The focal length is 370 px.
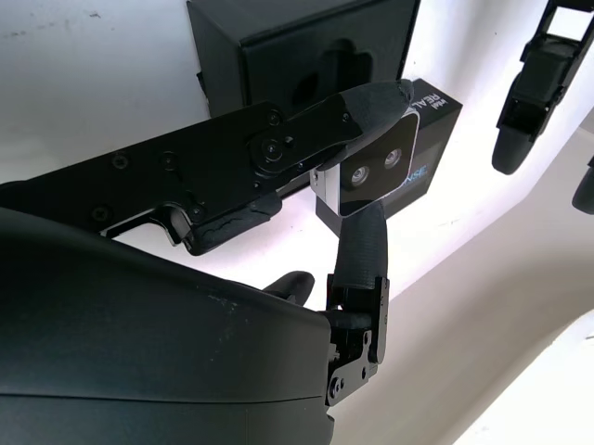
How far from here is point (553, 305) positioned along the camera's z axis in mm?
1095

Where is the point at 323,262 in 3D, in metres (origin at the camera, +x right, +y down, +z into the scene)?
(0.020, 0.042, 0.385)

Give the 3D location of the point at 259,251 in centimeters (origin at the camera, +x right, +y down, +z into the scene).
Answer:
(-3.6, 2.3, 28.8)

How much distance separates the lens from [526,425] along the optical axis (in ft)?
2.45

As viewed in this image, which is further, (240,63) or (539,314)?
(539,314)

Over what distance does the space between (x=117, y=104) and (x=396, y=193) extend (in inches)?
7.68

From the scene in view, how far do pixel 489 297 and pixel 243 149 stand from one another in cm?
122.4

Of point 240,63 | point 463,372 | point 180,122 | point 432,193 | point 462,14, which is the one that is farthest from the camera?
point 463,372

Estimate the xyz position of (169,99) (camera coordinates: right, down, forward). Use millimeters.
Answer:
(-58, -53, 154)

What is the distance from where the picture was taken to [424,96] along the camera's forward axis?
24.6 centimetres

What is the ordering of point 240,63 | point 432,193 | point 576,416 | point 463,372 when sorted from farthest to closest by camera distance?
point 463,372
point 576,416
point 432,193
point 240,63

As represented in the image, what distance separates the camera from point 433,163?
279 millimetres

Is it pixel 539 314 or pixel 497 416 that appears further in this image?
pixel 539 314

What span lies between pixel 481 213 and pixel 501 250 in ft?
1.67

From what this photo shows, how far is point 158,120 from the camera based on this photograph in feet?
0.52

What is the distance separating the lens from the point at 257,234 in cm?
27.0

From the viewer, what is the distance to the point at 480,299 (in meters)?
1.13

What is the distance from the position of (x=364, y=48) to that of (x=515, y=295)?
1.20 meters

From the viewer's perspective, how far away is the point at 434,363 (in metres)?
1.05

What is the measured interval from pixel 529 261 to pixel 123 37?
4.167 feet

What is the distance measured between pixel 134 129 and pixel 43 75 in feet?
0.12

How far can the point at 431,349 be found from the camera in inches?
42.12

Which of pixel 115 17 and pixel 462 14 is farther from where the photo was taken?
pixel 462 14
